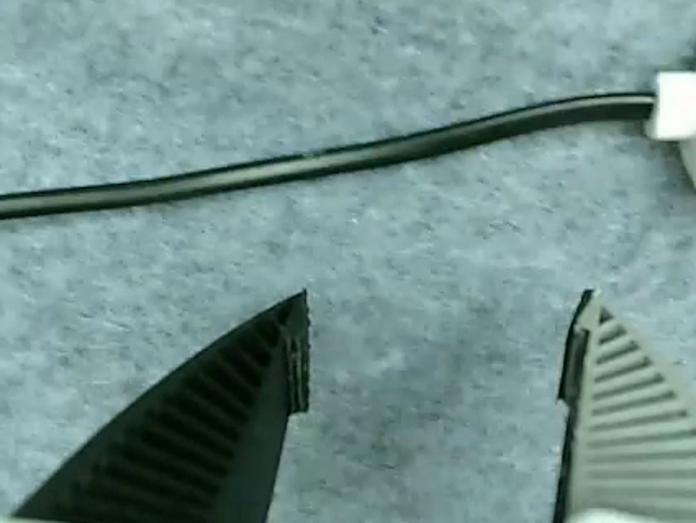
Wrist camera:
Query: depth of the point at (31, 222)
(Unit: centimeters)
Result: 15.4 centimeters
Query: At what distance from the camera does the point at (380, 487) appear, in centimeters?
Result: 19.4 centimeters
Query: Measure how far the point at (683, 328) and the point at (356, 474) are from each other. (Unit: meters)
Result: 0.086 meters
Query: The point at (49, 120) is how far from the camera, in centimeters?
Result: 14.1 centimeters
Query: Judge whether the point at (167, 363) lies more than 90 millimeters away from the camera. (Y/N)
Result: Y
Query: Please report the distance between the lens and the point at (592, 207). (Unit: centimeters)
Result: 14.8 centimeters
